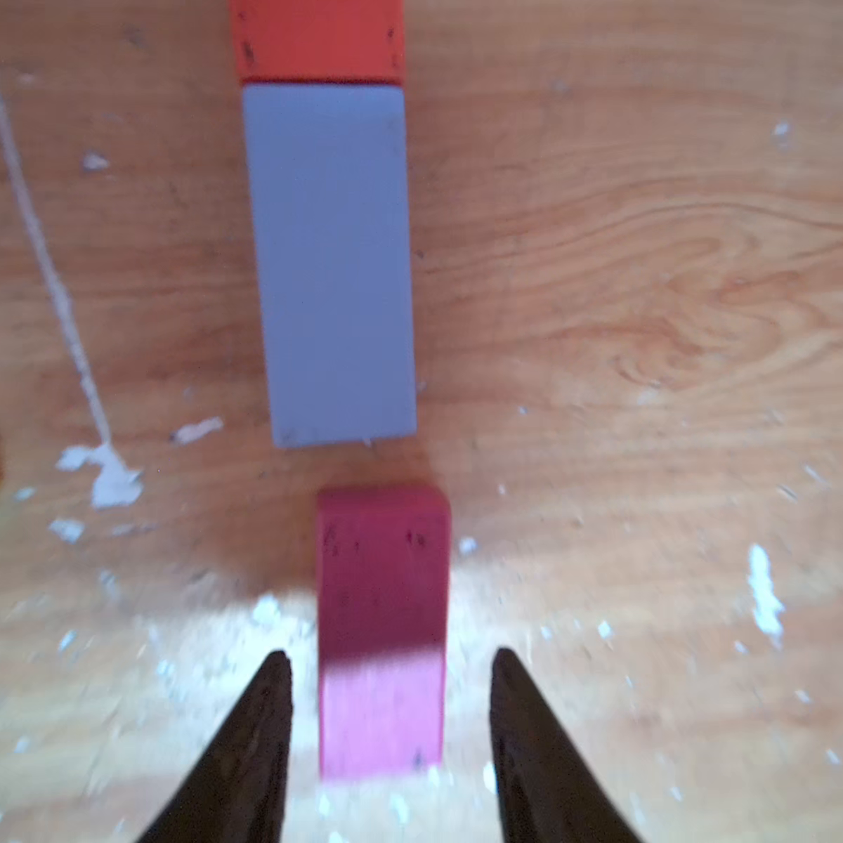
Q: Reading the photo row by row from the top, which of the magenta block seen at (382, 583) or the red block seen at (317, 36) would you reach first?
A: the red block
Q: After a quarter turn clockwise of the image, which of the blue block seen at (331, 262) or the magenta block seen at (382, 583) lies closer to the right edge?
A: the blue block
